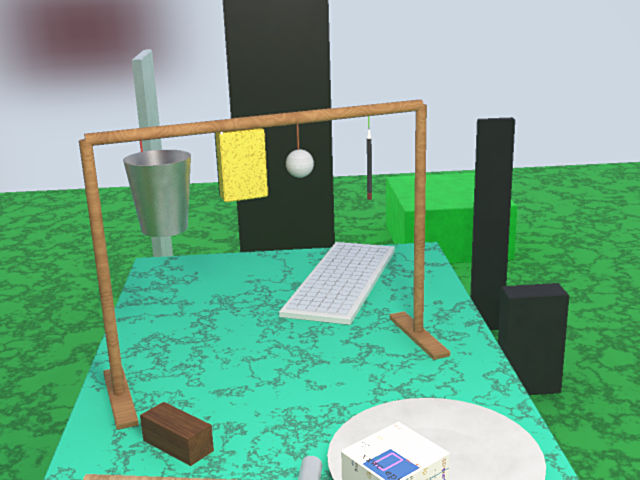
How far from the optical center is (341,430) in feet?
3.407

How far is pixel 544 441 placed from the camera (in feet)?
3.371

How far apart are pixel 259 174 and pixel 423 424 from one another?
41.2cm

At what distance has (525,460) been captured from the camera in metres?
0.971

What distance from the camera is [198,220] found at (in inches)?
185.91

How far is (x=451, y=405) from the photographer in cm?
108.9

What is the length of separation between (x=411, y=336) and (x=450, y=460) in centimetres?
33.2

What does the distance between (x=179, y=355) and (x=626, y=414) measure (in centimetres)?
190.0

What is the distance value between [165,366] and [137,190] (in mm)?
357

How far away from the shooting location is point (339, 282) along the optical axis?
1496 mm

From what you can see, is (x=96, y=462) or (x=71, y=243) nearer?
(x=96, y=462)

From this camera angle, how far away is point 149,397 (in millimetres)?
1160

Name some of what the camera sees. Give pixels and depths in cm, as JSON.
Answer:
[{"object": "ball", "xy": [299, 163], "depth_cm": 111.9}, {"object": "sponge", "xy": [241, 164], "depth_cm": 110.7}]

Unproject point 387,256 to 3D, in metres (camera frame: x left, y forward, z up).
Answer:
(-0.138, 1.623, -0.034)

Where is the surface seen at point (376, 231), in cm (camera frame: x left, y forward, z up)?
(-31.7, 444.0, 4.8)

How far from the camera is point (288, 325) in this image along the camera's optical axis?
1.369 metres

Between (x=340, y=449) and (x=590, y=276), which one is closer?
(x=340, y=449)

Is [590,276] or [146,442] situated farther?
[590,276]
